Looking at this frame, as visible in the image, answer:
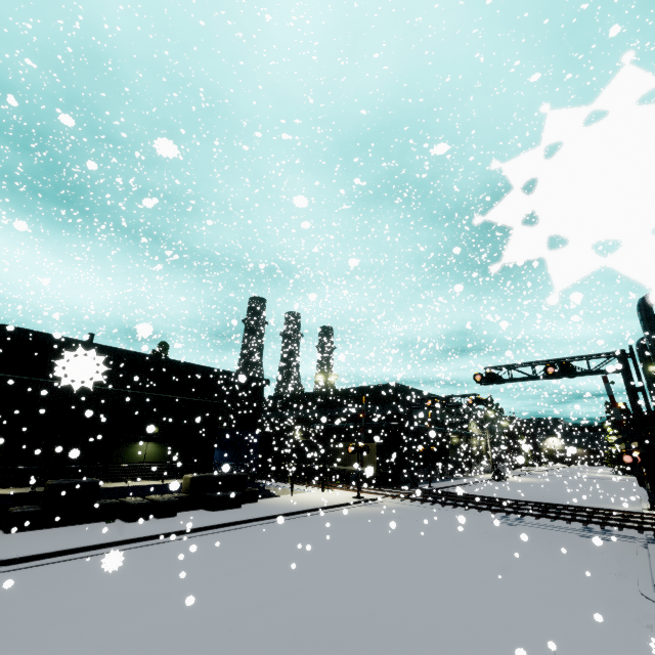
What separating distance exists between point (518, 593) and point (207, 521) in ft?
43.9

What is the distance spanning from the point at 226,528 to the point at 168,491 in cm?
527

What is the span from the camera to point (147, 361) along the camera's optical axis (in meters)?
27.8

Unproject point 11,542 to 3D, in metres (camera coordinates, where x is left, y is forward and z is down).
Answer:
(11.57, 12.00, 7.89)

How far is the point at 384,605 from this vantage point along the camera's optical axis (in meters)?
8.66

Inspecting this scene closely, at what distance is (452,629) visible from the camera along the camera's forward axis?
7.57 metres

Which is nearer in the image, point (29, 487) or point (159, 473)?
point (29, 487)

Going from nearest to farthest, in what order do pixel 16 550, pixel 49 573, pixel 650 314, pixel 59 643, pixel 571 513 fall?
pixel 59 643 → pixel 49 573 → pixel 16 550 → pixel 571 513 → pixel 650 314

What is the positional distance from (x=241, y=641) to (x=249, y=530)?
961cm

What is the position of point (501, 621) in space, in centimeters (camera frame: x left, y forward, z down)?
(-426, 800, 719)

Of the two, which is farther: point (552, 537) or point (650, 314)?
point (650, 314)

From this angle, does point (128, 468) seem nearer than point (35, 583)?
No

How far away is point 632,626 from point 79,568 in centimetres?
1562

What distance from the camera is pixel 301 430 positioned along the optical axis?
46562 millimetres

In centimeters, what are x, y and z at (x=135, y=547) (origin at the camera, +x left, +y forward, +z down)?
(743, 1268, 850)

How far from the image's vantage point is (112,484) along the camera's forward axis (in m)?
17.6

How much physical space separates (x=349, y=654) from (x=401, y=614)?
226 centimetres

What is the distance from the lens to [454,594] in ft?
31.1

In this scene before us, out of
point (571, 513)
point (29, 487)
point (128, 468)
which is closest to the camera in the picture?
point (29, 487)

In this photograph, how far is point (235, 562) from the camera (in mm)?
11477

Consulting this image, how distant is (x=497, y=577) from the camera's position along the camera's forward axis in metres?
10.8

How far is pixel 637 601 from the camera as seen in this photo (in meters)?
9.35

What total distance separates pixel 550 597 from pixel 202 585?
10066mm
